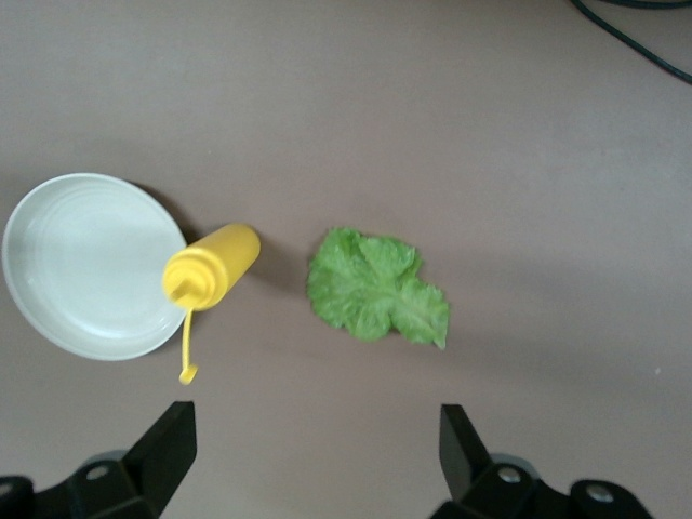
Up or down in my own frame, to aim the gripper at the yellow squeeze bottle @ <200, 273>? up
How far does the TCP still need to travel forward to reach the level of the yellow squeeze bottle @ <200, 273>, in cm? 13.6 cm
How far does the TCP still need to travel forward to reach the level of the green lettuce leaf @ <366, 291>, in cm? 27.4 cm
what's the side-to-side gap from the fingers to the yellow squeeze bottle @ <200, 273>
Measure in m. 0.092 m to the left
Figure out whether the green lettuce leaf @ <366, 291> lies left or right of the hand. right
